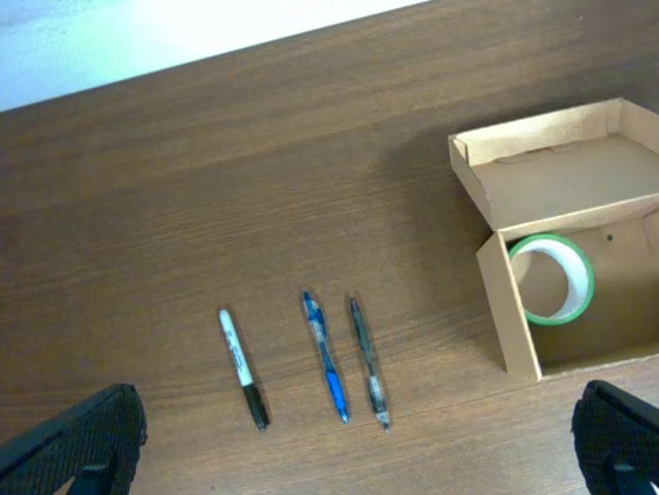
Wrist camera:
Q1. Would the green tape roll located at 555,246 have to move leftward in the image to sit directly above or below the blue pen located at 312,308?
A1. Yes

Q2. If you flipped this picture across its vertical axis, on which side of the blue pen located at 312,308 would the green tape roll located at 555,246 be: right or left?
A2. Left

